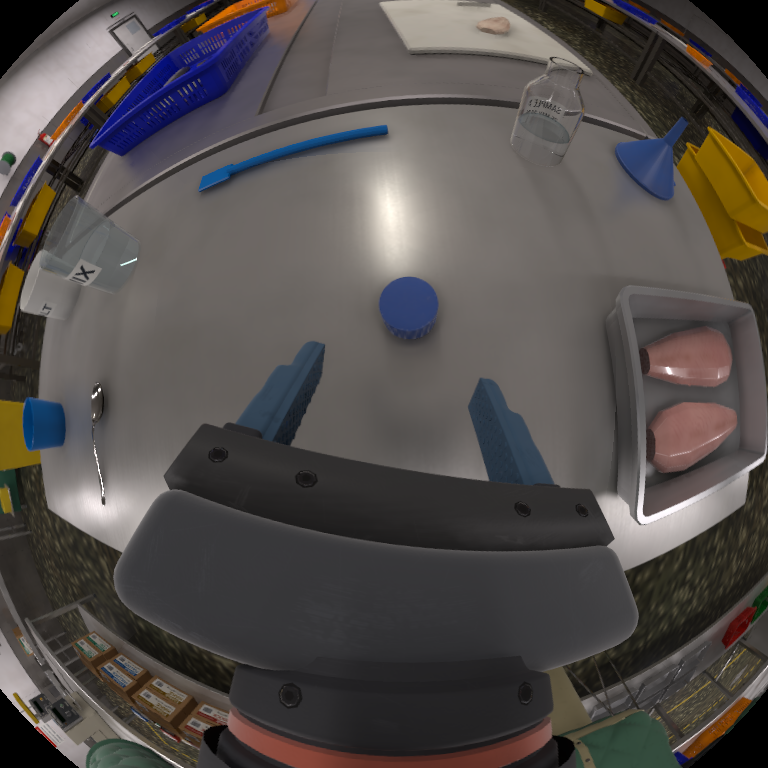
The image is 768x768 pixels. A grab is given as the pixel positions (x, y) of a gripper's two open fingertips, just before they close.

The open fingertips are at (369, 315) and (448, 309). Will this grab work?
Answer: Yes

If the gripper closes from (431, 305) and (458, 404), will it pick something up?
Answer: No

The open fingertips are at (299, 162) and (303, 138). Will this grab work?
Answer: Yes

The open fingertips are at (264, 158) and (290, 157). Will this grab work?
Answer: No

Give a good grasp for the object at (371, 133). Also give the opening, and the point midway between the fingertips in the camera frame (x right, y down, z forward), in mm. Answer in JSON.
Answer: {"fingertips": [[253, 177], [272, 148]], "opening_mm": 58, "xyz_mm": [-159, -292, 290]}

